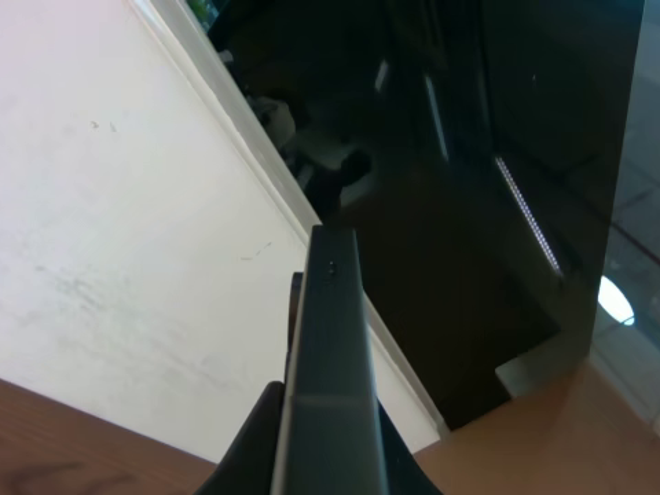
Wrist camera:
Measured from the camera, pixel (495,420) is 110 cm away.
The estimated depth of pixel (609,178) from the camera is 72 cm.
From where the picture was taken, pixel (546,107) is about 58 cm away.
